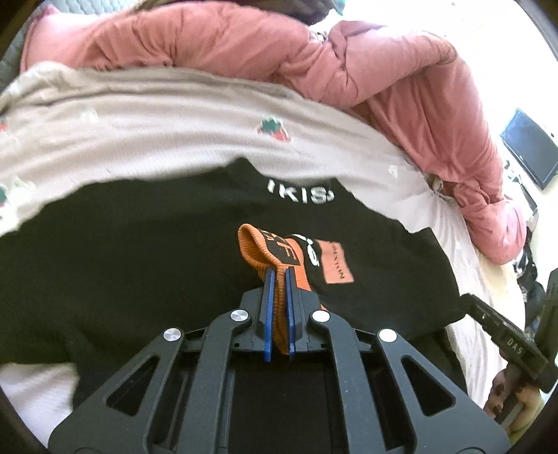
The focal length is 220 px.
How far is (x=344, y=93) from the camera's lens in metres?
0.369

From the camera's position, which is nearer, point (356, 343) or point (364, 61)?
point (356, 343)

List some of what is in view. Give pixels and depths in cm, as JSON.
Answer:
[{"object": "black garment", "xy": [146, 265], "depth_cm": 13.3}, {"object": "pale floral bedsheet", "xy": [146, 119], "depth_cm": 23.8}]

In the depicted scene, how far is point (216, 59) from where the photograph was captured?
29.9cm

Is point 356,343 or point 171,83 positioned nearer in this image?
point 356,343

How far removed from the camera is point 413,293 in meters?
0.208

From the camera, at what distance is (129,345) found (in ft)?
0.314

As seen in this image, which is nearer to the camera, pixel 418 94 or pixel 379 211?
pixel 379 211

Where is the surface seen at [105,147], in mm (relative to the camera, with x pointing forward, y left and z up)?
(177, 200, 87)

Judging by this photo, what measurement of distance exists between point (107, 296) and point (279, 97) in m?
0.416

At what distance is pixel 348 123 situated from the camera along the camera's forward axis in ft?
1.382

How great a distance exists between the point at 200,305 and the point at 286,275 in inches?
2.66

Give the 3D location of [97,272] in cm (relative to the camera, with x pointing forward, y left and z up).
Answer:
(11.1, 12.9, -3.6)

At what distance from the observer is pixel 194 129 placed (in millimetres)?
246

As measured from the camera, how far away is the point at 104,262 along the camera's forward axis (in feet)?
0.386

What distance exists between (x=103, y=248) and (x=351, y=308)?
0.701 ft

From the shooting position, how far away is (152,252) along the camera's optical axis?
0.141 metres

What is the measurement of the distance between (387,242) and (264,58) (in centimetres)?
38.7
